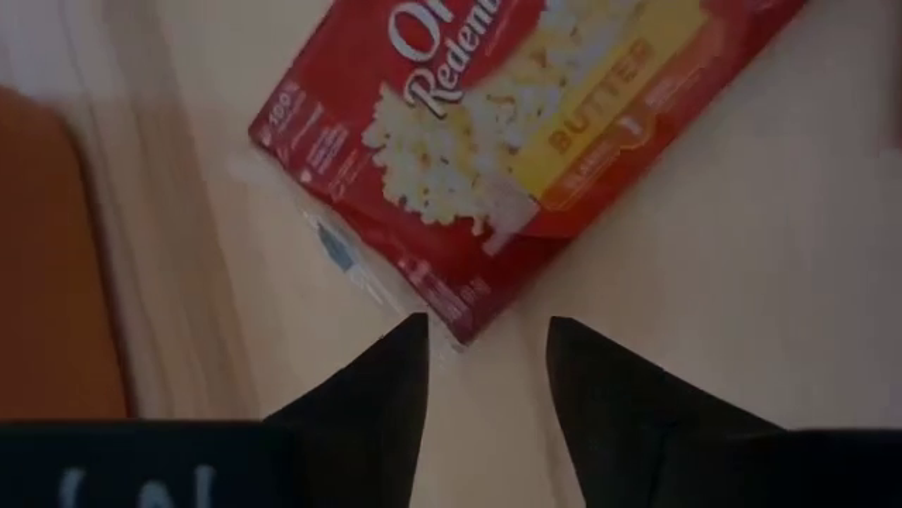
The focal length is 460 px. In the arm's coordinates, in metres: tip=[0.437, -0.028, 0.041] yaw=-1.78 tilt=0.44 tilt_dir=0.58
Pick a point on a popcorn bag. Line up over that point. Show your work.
Popcorn bag: pixel (468, 117)
Where the gripper would land: (525, 311)
Error right in the image ~ -0.012 m
Error up in the image ~ 0.058 m
Image right, in the arm's axes = (cos(yaw), sin(yaw)) = (cos(-1.78), sin(-1.78)) = (-0.208, -0.978)
Image up, in the arm's axes = (-sin(yaw), cos(yaw)) = (0.978, -0.208)
Move = error right * image right + error up * image up = -0.012 * (-0.208, -0.978) + 0.058 * (0.978, -0.208) = (0.059, 0.000) m
New position = tip + move = (0.437, -0.028) + (0.059, 0.000) = (0.496, -0.028) m
Distance to move = sqrt(0.059**2 + 0.000**2) = 0.059 m
Lined up already (within 0.02 m)? 0.059 >= 0.02, so no
